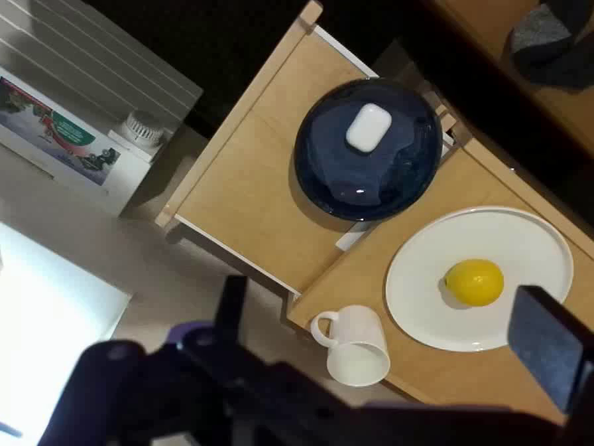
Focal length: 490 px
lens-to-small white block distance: 25.1 in
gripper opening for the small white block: 1.8 in
